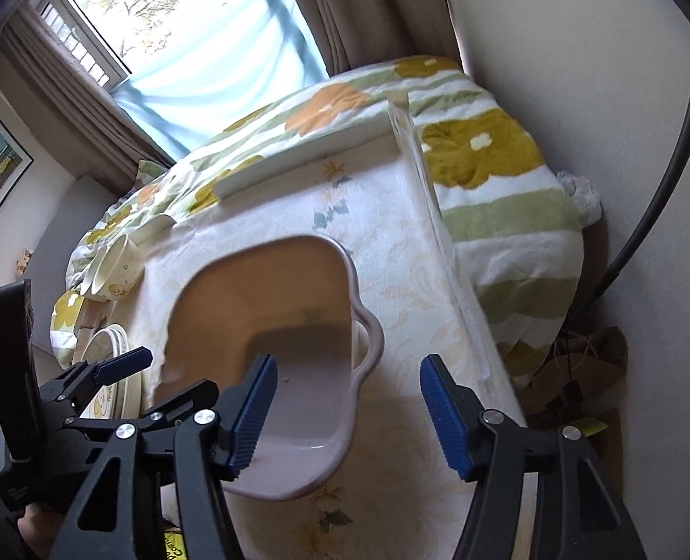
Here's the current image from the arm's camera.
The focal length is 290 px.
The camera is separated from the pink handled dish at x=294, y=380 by 0.196 metres.
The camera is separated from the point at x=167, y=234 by 0.413 metres.
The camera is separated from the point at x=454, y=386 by 0.088 metres.
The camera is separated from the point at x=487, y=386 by 0.149 metres.
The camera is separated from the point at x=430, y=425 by 0.154 metres.
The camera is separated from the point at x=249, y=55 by 1.055 metres.
